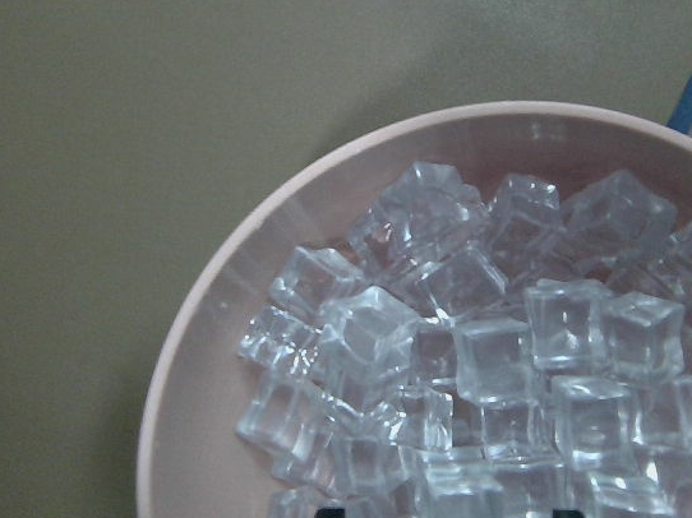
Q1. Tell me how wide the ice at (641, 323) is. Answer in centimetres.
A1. 2.4 cm

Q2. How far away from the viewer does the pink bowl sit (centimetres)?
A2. 18.0 cm

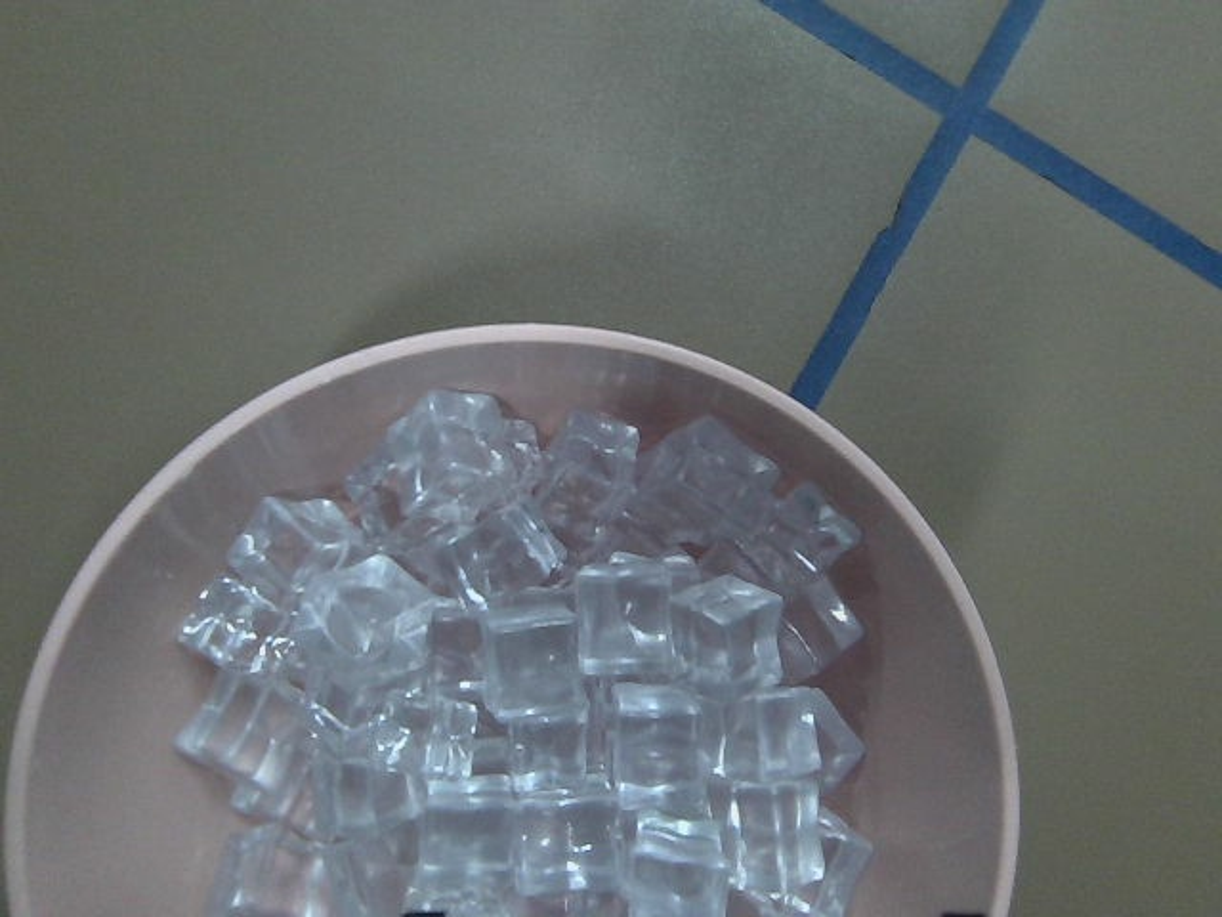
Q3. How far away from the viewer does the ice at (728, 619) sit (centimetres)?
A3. 20.6 cm

